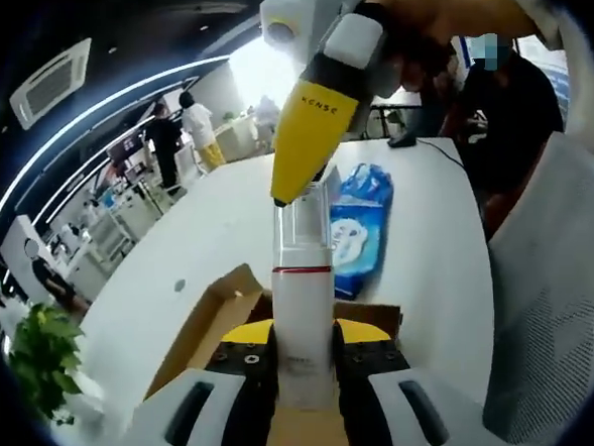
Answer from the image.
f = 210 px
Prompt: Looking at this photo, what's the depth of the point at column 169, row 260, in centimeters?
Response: Estimated at 55.1cm.

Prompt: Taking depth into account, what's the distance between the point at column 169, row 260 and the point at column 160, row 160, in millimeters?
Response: Roughly 2284mm in a straight line.

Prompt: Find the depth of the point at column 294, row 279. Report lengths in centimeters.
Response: It's roughly 9.1cm from the lens.

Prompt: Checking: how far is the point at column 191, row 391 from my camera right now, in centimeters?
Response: About 4.6cm from the camera.

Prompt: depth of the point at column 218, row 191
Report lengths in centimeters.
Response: About 82.9cm.

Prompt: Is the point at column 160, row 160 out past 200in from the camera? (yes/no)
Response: no

